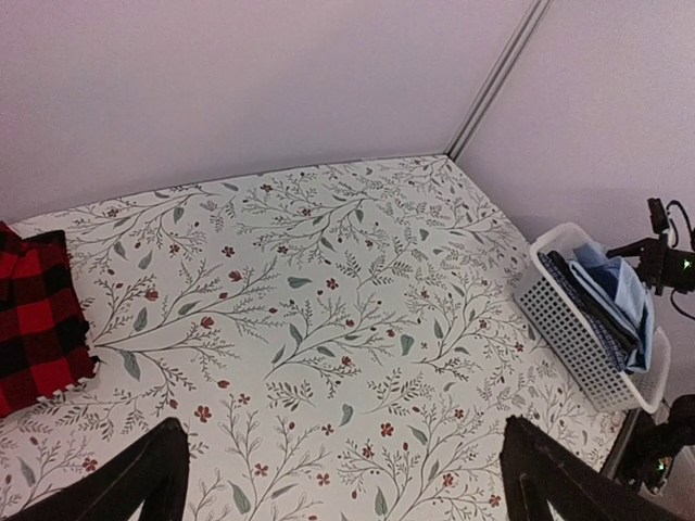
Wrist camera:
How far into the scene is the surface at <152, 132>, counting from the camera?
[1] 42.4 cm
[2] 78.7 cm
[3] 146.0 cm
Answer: [1]
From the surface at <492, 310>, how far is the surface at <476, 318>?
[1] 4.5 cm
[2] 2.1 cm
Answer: [1]
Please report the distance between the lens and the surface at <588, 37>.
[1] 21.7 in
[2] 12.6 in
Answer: [1]
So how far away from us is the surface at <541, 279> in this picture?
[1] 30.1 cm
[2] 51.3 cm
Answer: [2]
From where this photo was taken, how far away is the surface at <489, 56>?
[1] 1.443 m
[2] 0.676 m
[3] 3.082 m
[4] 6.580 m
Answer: [2]
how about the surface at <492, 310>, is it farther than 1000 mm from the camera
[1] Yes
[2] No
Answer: [2]
